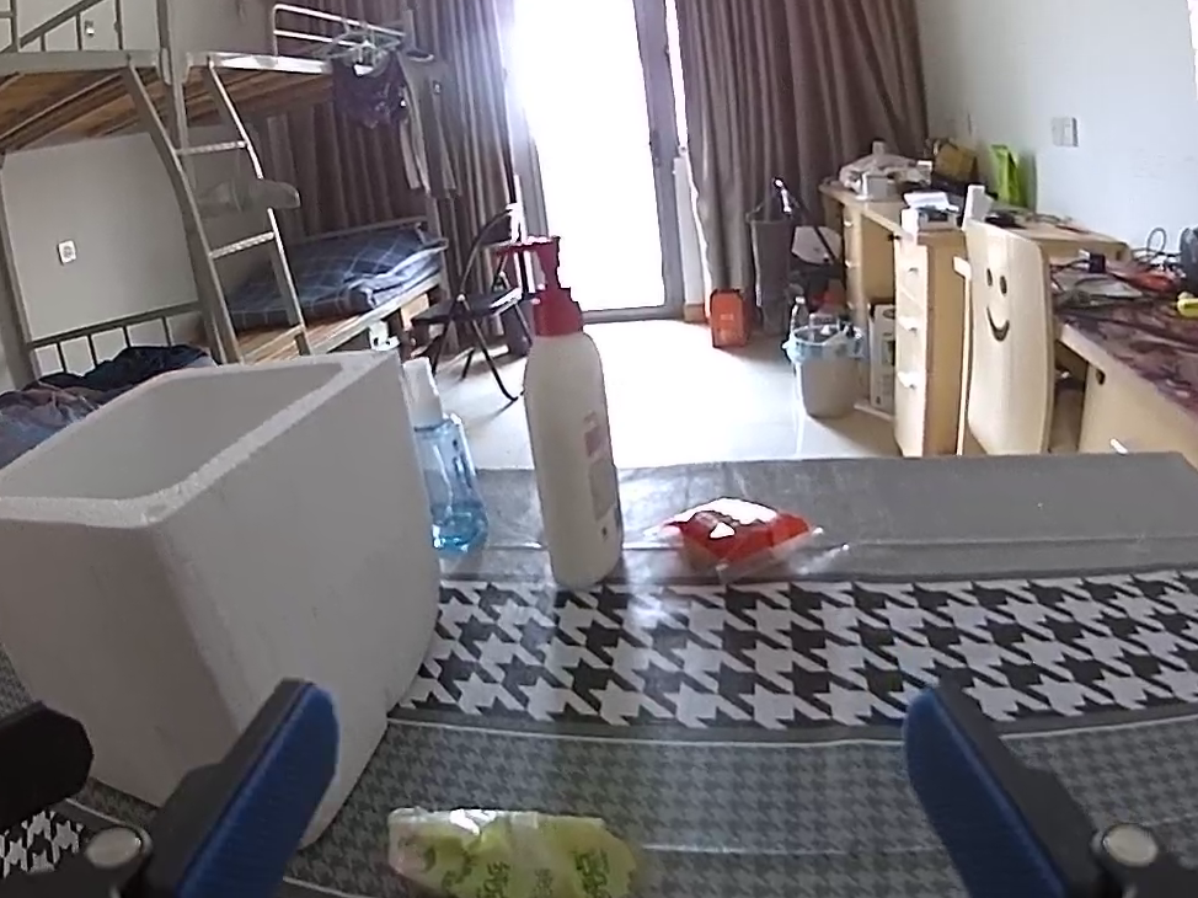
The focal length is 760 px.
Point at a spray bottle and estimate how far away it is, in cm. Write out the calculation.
Pixel: (566, 405)
Edge pixels: (538, 237), (593, 582)
Size in the image = sqrt((593 - 538)^2 + (582 - 237)^2) = 349 px
True size ≈ 19.5 cm
Distance = focal length * true size / size in the image = 760 * 19.5 / 349 = 42.5 cm
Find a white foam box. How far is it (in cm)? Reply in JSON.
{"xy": [218, 538], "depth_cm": 22.5}
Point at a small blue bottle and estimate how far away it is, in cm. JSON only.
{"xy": [456, 511], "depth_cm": 48.8}
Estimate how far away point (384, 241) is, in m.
3.490
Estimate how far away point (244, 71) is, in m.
2.008
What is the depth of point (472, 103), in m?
3.434
